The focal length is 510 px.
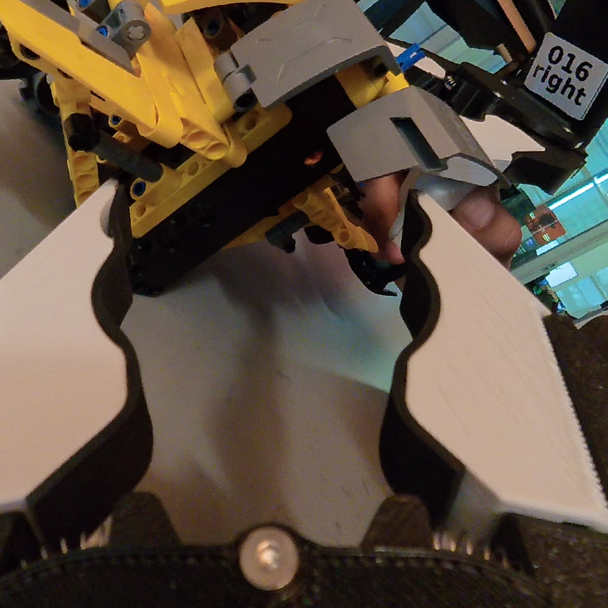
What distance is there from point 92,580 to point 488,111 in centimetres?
24.4

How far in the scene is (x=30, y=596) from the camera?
52 mm

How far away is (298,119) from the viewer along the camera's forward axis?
14.5 cm

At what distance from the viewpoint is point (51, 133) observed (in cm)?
19.3

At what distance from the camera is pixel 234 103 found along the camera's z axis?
12.2 centimetres

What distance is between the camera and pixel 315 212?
0.631 ft

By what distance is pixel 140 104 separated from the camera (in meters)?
0.11

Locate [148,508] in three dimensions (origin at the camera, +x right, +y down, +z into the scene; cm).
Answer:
(-1.9, 2.3, 6.2)

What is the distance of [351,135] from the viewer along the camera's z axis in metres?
0.13

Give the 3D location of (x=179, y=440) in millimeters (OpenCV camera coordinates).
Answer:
(-43, 44, 178)

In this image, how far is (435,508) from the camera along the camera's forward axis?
2.99 inches

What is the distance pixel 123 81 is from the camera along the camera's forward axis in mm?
108

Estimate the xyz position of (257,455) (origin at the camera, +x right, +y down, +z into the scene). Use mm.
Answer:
(-20, 57, 211)
